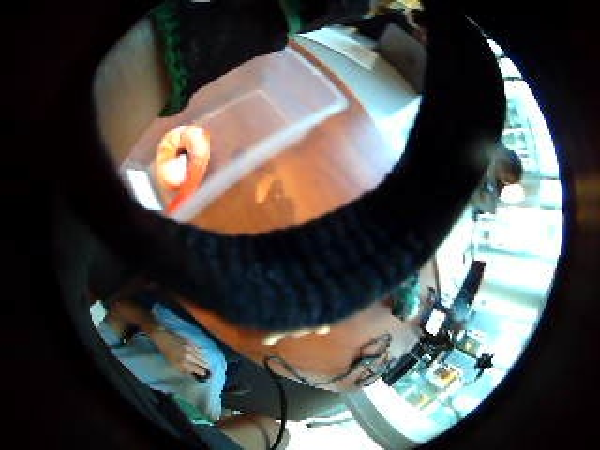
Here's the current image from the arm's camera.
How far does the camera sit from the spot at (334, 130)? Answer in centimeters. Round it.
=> 27 cm
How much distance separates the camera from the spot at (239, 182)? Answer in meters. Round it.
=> 0.23 m
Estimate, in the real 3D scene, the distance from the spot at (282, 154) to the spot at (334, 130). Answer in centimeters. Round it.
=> 13 cm
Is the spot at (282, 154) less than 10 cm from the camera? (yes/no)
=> no
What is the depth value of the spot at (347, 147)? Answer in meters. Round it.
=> 0.28 m
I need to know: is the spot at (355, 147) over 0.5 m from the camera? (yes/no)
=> no
